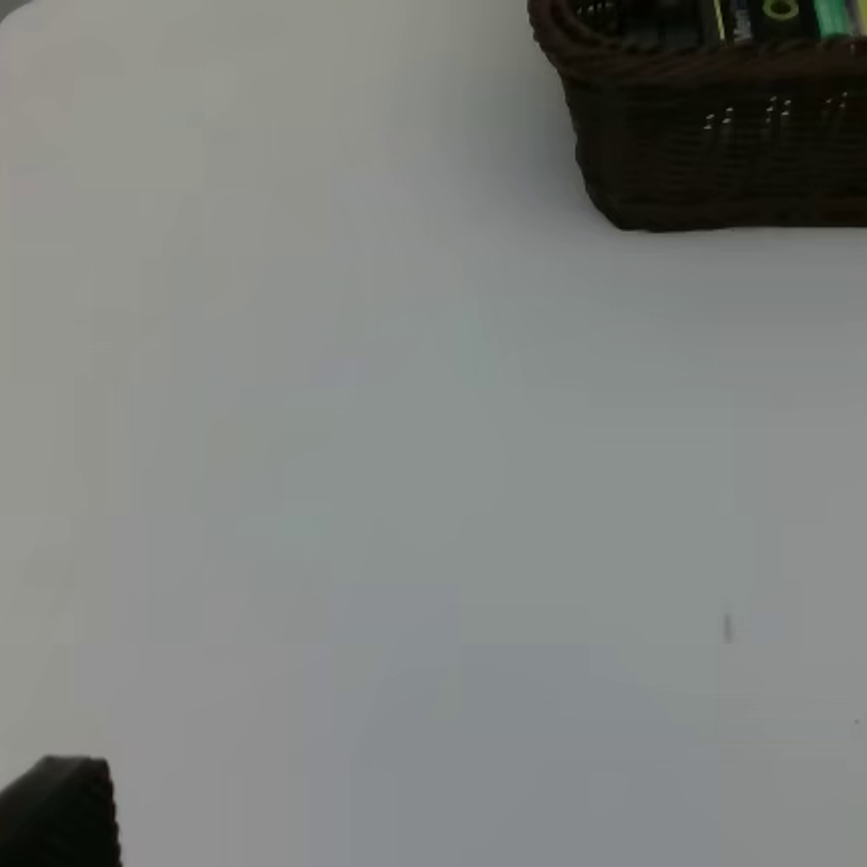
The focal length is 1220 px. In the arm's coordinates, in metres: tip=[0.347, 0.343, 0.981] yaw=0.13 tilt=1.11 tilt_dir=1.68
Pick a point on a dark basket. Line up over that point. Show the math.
Dark basket: pixel (825, 141)
Going straight down, the gripper lands: below the picture
Offset right in the picture ≈ 0.142 m
Offset up in the picture ≈ 0.350 m
Picture right, in the arm's axes = (cos(yaw), sin(yaw)) = (cos(0.13), sin(0.13)) = (0.992, 0.130)
Picture up, in the arm's axes = (-sin(yaw), cos(yaw)) = (-0.130, 0.992)
Move = offset right * picture right + offset up * picture up = 0.142 * (0.992, 0.130) + 0.350 * (-0.130, 0.992) = (0.095, 0.366) m
Target = tip + move = (0.347, 0.343) + (0.095, 0.366) = (0.442, 0.709) m
Distance to move = sqrt(0.095^2 + 0.366^2) = 0.378 m
Lined up before moving (within 0.02 m)? 0.378 >= 0.02, so no
